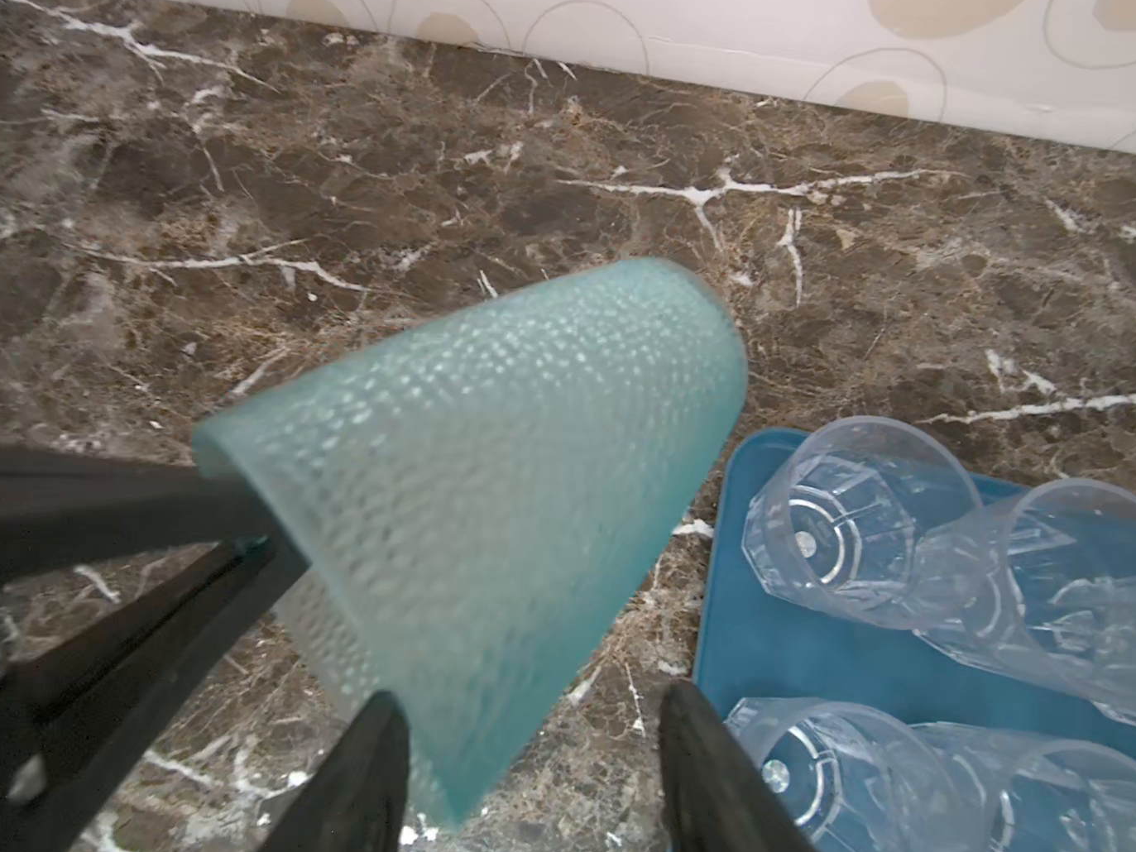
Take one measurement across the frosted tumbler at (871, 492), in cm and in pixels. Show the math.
True size ≈ 8.8 cm
Edge pixels: (843, 616), (888, 419)
Size in pixels = √((888 − 843)² + (616 − 419)²) = 202 px
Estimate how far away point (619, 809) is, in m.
0.286
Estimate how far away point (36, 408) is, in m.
0.354
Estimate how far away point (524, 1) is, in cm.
41.8
